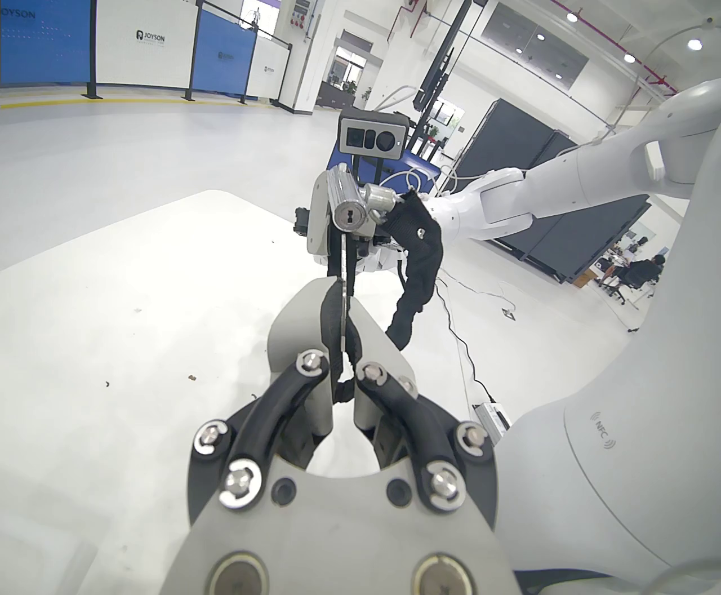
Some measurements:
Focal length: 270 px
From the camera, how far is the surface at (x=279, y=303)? 497 mm
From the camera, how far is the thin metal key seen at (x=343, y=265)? 177 mm
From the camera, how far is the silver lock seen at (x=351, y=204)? 152 mm
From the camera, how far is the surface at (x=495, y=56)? 4796 mm
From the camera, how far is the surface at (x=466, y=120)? 5473 mm
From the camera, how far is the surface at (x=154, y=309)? 383 mm
